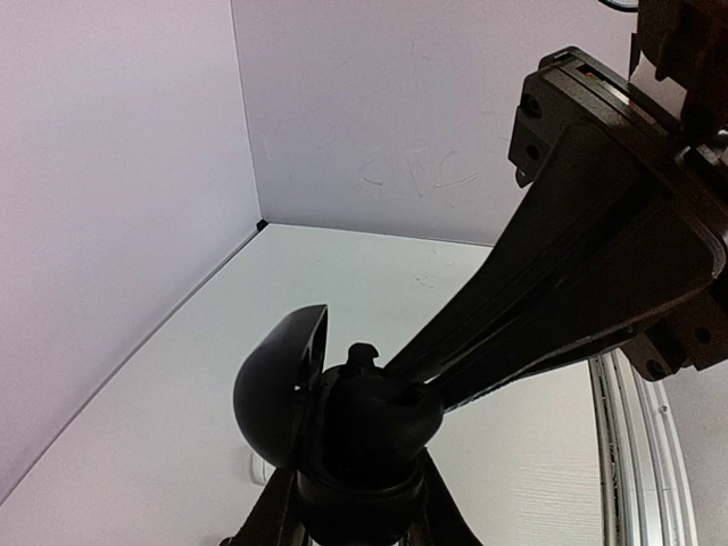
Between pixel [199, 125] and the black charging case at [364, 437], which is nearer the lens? the black charging case at [364, 437]
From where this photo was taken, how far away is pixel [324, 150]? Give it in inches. 33.3 inches
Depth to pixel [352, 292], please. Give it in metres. 0.687 metres
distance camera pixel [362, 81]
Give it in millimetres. 735 millimetres
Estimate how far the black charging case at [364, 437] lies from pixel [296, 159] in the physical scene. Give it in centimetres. 87.2 centimetres
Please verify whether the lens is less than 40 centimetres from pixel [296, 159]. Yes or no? no
